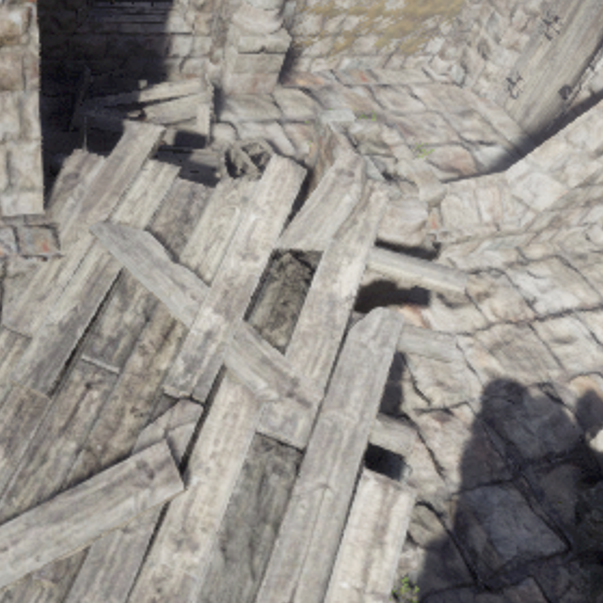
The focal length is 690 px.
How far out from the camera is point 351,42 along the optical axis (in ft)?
43.9

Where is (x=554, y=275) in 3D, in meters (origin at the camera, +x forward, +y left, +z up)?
(11.71, -3.83, 0.53)

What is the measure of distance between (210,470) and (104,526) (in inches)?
41.5

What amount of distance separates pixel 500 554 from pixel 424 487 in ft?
3.10

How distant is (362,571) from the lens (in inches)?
248

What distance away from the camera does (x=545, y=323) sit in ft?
35.9

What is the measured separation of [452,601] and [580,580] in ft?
5.10

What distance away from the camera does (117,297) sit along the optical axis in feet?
24.6

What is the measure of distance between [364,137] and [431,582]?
17.2 feet

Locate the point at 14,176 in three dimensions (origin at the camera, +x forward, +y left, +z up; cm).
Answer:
(766, 341, 147)

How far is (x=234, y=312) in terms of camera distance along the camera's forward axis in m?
7.32

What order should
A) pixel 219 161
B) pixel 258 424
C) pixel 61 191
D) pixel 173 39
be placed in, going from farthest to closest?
pixel 173 39
pixel 219 161
pixel 61 191
pixel 258 424

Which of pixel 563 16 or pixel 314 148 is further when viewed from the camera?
pixel 563 16

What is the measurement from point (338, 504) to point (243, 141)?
588 cm

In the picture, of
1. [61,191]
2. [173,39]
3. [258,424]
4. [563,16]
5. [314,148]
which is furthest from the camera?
[563,16]

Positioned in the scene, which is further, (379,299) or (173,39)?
(173,39)

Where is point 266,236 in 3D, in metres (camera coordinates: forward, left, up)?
(7.83, 0.42, 0.76)

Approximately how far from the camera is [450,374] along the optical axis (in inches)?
384

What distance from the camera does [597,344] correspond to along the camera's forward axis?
36.1 ft

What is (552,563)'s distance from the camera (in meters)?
8.60

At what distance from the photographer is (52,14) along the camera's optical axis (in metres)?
10.2

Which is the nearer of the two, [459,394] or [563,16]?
[459,394]

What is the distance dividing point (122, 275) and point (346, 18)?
7904 millimetres
